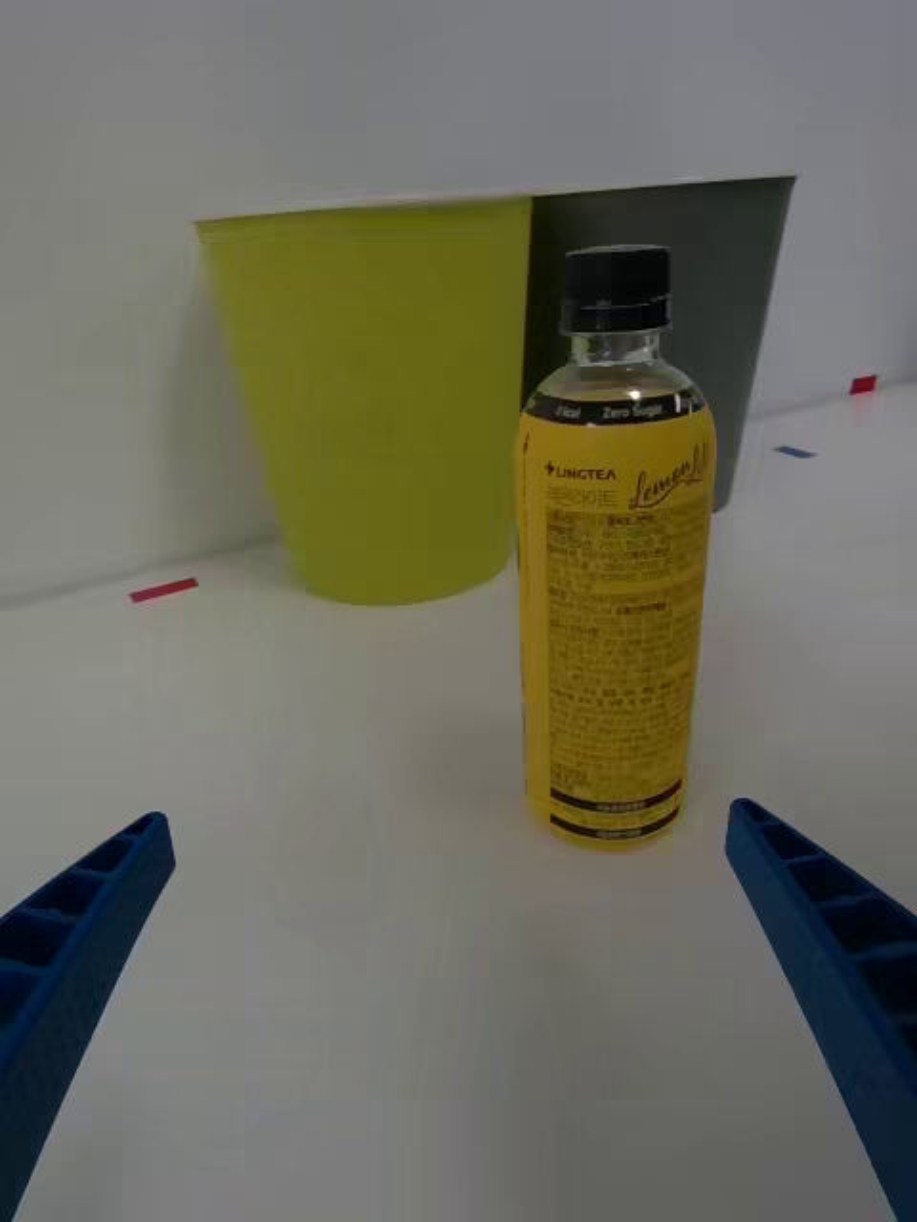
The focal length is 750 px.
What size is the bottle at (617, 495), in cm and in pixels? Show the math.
Actual size: about 20.2 cm
Endpoints: (617, 247), (617, 846)
Apparent size = 846 - 247 = 599 px
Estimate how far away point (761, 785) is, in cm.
30.7
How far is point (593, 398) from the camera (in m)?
0.22
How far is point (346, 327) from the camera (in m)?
0.39
